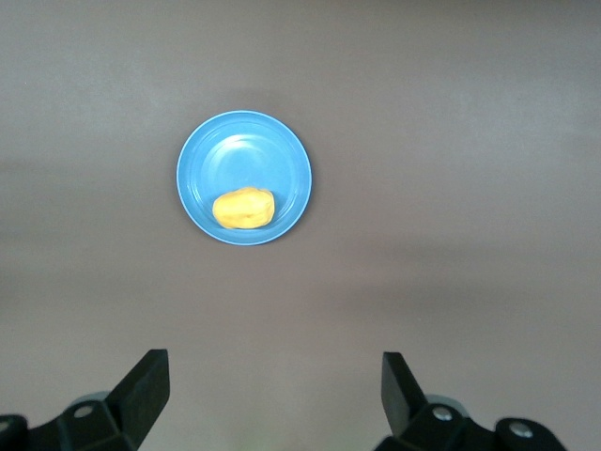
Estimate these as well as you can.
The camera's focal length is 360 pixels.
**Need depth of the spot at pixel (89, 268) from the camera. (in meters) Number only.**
0.575

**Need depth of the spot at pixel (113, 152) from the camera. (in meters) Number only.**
0.545

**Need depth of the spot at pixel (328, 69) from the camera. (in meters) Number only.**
0.536

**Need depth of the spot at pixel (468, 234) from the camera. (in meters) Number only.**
0.588

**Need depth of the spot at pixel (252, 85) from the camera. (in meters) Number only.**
0.536

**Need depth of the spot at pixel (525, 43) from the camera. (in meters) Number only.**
0.540

